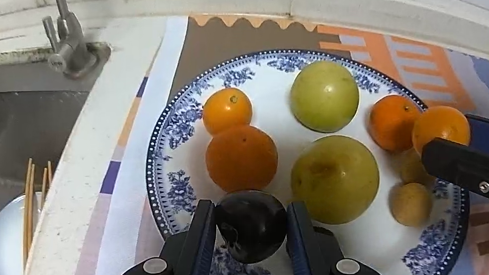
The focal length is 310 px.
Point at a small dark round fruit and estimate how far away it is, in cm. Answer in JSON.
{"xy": [249, 219], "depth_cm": 11.2}
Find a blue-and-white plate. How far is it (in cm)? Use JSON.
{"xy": [407, 255], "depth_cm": 14.9}
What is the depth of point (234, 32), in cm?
28.8
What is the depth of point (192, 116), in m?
0.21
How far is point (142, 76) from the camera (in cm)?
24.8
